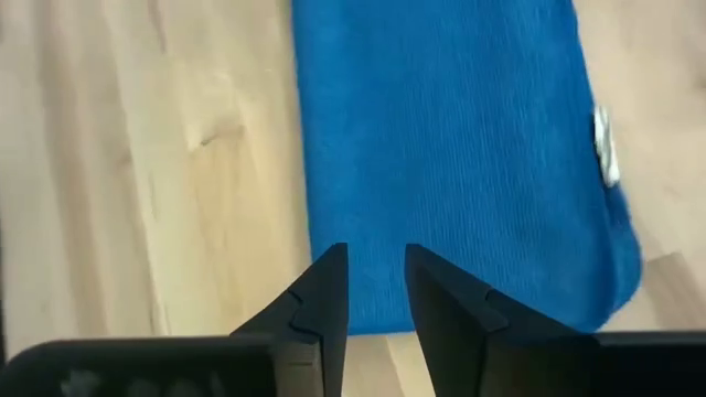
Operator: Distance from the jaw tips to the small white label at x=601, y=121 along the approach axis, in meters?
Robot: 0.067 m
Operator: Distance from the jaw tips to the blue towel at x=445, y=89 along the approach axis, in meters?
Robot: 0.096 m
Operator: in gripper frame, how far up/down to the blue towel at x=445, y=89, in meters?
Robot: up 0.043 m
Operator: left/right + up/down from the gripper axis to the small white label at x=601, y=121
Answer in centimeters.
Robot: right 10.2 cm; up 3.2 cm
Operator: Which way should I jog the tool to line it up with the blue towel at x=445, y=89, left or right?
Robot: right
